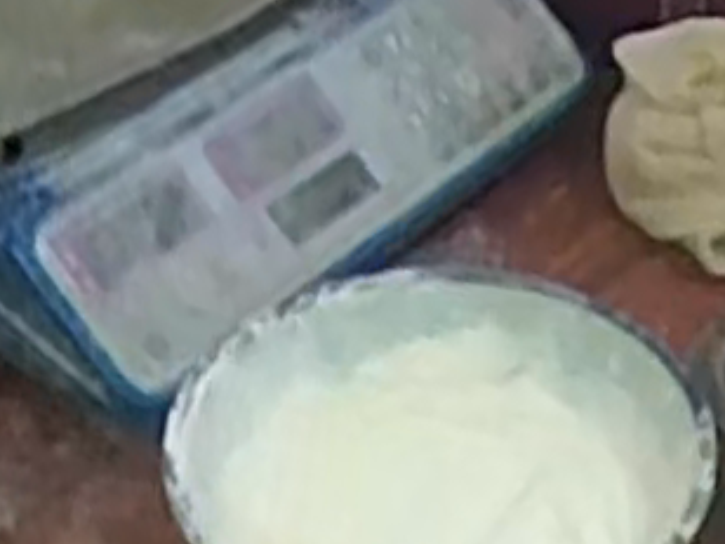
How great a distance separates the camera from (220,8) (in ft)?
2.332

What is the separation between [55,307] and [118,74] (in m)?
0.096

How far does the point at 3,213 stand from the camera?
24.63 inches

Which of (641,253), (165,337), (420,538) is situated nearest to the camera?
(420,538)

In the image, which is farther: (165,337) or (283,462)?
(165,337)

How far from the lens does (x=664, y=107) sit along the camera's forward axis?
72.7 centimetres

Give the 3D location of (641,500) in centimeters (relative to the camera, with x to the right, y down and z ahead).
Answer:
(8.7, 7.2, 54.6)

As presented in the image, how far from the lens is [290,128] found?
678 millimetres

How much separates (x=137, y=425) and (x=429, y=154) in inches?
6.86

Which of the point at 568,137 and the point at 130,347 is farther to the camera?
the point at 568,137

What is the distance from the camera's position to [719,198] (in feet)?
2.356

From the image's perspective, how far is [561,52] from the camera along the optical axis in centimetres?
74.7

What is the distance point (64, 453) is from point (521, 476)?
0.171 m

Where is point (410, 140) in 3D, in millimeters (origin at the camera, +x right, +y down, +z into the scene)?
(20, -54, 705)

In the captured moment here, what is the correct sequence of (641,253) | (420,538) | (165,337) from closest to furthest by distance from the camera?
(420,538)
(165,337)
(641,253)

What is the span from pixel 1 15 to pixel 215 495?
9.45 inches

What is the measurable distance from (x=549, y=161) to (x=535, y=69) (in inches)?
1.69

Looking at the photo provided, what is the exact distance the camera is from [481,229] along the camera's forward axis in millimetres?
717

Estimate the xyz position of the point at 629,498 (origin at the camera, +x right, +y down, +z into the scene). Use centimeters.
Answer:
(8.4, 7.1, 54.9)

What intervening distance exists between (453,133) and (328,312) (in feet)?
0.485

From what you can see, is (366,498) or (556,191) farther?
(556,191)

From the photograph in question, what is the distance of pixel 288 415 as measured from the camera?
0.582 metres

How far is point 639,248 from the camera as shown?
0.718 meters
